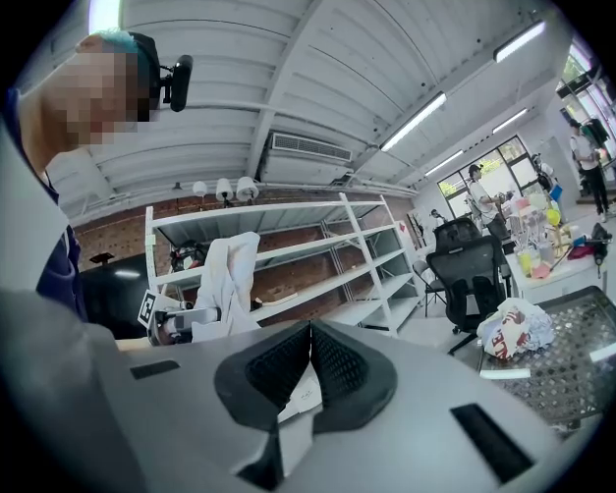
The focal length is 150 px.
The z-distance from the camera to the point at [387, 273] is 2423 mm.
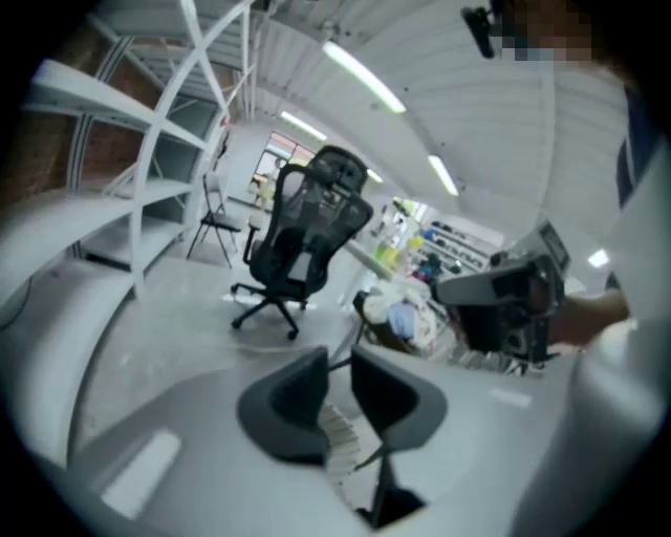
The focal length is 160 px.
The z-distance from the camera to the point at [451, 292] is 128 mm.
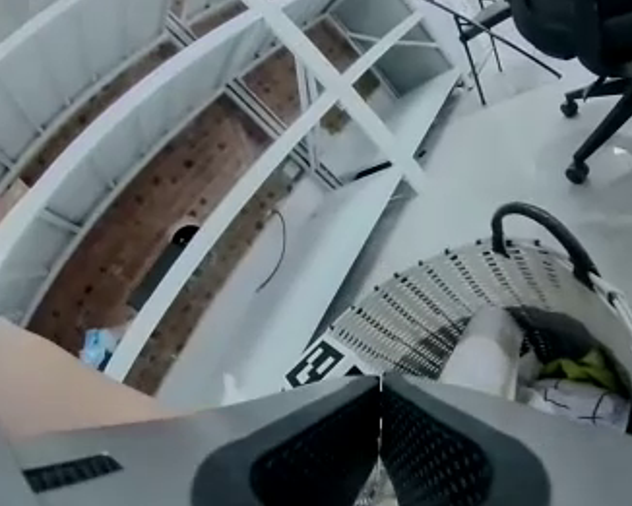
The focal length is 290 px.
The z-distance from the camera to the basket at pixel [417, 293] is 379 mm.
